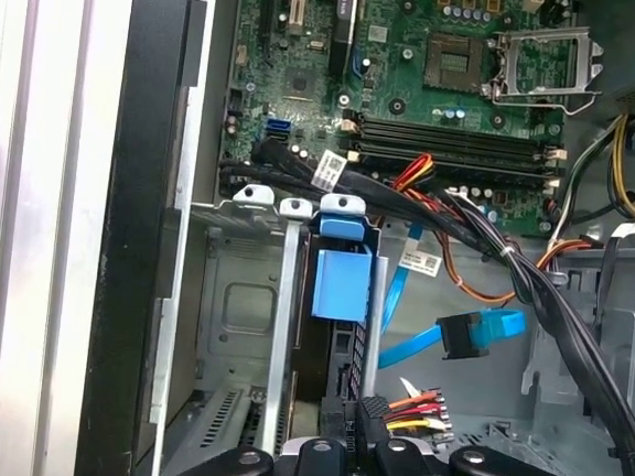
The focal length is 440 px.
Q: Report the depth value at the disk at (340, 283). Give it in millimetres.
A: 168 millimetres or so.
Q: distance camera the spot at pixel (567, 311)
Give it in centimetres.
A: Close to 23.0 centimetres.
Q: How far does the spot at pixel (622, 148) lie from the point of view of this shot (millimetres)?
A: Maybe 332 millimetres.
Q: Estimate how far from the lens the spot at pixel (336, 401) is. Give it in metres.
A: It's about 0.158 metres away.
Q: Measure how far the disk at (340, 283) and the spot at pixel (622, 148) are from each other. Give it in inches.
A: 11.5 inches or so.
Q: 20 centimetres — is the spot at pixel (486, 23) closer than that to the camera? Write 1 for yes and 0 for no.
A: 0
